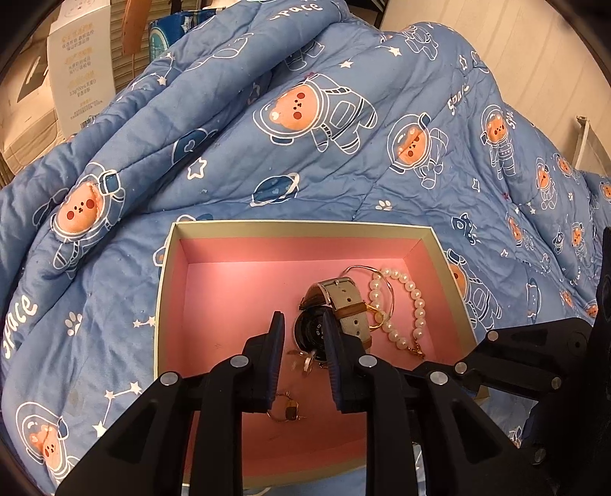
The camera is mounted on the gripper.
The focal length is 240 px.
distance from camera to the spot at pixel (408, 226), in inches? Approx. 6.7 inches.
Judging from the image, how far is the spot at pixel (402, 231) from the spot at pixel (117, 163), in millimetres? Approx. 229 millimetres.
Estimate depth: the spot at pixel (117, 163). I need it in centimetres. Approx. 12.2 centimetres.
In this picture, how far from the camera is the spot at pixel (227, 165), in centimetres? Approx. 18.6 centimetres.
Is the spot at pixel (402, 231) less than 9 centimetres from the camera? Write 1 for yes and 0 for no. 0
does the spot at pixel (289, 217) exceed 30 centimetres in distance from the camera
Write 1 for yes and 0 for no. 0
